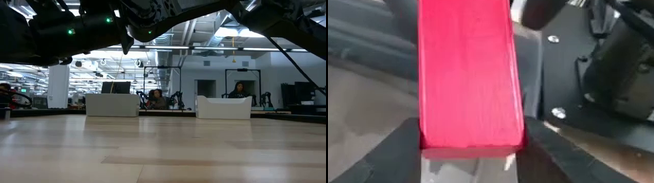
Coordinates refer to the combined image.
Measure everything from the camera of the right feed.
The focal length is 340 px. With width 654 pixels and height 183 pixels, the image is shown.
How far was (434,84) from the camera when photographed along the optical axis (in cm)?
9.8

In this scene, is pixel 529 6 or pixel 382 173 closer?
pixel 382 173

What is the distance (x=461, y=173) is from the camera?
0.220 meters

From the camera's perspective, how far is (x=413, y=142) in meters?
0.085

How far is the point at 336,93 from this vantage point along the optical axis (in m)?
0.236

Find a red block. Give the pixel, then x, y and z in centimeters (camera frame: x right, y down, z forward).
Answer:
(470, 59), at (-0.6, -0.9, 10.1)

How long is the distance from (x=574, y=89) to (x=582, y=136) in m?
0.037

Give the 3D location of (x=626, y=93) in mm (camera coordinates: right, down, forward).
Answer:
(94, 1, 265)

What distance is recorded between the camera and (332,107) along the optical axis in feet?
0.741

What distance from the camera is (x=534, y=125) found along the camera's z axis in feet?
0.332

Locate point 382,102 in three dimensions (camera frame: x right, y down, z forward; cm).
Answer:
(-8.0, 0.8, 24.4)

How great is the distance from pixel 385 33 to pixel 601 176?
20.4cm

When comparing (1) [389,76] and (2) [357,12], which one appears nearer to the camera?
(2) [357,12]

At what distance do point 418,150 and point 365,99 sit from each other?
17.1cm

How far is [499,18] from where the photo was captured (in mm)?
106

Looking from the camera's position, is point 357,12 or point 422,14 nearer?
point 422,14

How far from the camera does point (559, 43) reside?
13.25 inches

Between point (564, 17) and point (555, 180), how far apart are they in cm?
32.8
